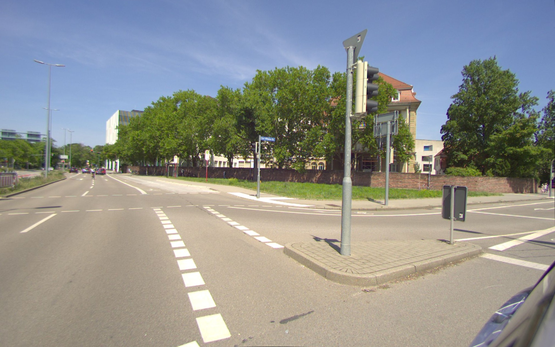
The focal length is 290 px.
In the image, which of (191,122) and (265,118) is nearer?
(265,118)

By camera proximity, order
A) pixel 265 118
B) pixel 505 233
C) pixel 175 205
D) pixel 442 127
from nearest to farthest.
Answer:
pixel 505 233
pixel 175 205
pixel 265 118
pixel 442 127

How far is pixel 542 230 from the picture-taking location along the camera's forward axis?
8959mm

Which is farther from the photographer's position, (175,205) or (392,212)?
(392,212)

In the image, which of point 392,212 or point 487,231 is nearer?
point 487,231

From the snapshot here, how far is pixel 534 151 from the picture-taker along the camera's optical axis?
133 ft

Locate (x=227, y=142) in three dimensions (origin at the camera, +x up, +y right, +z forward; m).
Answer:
(4.50, -8.03, 49.54)

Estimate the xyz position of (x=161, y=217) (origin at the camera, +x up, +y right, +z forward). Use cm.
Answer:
(-143, -352, 902)

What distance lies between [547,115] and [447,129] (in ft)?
95.6

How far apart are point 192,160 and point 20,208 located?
54.3m

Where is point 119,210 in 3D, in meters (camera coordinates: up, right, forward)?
(-1.39, -5.53, 10.29)

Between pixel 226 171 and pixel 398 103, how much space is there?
3509cm

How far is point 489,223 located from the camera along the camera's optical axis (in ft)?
34.8

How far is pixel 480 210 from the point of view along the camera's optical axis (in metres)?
15.4

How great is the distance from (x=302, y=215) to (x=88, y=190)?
1440cm

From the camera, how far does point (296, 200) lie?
1603 centimetres

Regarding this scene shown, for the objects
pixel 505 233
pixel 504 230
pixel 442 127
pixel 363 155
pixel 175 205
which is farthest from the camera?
pixel 442 127

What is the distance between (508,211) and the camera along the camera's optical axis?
51.2 ft

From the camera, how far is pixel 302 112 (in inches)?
1988

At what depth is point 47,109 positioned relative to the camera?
102 ft

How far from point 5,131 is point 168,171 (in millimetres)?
26664

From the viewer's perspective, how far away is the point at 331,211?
42.2 ft

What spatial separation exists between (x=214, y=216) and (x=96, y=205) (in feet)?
18.6
